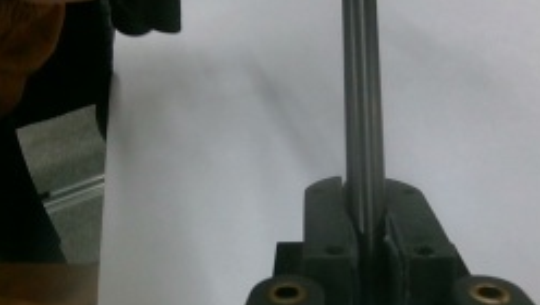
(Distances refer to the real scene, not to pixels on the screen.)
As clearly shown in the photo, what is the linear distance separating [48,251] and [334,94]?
369mm

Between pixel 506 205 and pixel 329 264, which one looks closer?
pixel 329 264

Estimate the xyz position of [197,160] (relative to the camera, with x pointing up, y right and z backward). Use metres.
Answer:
(-0.005, -0.043, -0.291)

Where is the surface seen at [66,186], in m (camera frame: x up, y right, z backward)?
(-0.101, -0.581, -1.419)

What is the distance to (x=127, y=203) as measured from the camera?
0.901 ft

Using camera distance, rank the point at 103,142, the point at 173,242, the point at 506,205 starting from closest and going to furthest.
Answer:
the point at 506,205 → the point at 173,242 → the point at 103,142

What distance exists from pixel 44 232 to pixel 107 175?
0.833 feet

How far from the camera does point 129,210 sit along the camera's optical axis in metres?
0.270

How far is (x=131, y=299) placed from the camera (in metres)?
0.221

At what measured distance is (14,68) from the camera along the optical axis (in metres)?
0.356

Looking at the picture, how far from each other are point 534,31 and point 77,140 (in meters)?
1.510

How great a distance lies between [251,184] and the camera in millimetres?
263

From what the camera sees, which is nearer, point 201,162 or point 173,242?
point 173,242

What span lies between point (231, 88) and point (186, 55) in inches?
3.11

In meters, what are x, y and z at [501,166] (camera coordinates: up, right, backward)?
(-0.007, 0.117, -0.228)

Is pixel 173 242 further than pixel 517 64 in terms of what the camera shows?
No

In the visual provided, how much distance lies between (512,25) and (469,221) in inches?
7.40

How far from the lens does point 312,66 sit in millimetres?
345

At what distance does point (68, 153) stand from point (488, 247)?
1.531 metres

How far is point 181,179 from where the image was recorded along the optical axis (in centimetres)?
28.0

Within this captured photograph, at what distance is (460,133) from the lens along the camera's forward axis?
0.253m

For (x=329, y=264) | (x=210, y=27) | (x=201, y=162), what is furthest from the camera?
(x=210, y=27)

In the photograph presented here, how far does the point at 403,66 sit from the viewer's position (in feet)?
1.042
